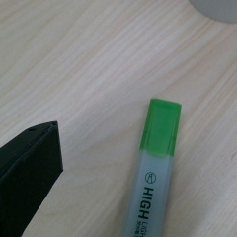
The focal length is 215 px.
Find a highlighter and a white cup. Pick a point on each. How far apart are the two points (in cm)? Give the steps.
Highlighter: at (155, 173), depth ≈ 13.9 cm
White cup: at (230, 9), depth ≈ 18.8 cm
Difference across the image ≈ 14.9 cm
Depth difference = 18.8 - 13.9 = 4.9 cm
Distance = √(difference across the image² + depth difference²) = √(14.9² + 4.9²) = 15.7 cm
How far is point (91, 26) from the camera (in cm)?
19.4
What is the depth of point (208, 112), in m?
0.169
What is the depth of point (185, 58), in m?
0.185
